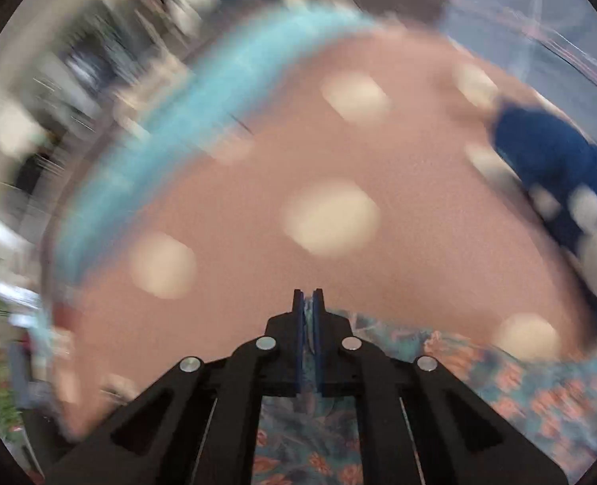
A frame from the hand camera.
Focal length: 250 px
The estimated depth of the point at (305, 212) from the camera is 23.2 centimeters.
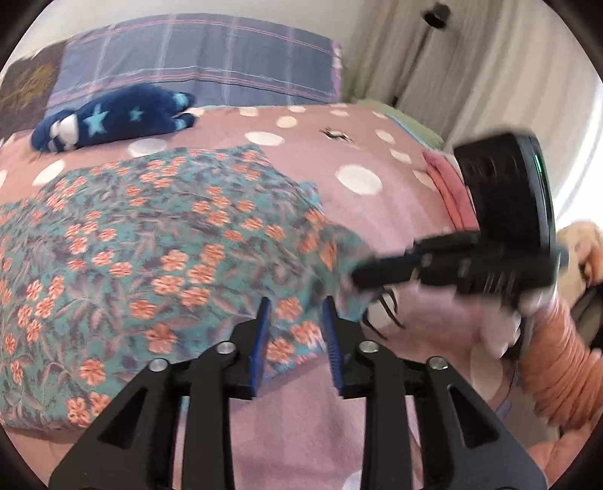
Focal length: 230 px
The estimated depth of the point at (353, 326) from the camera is 9.4 centimeters.
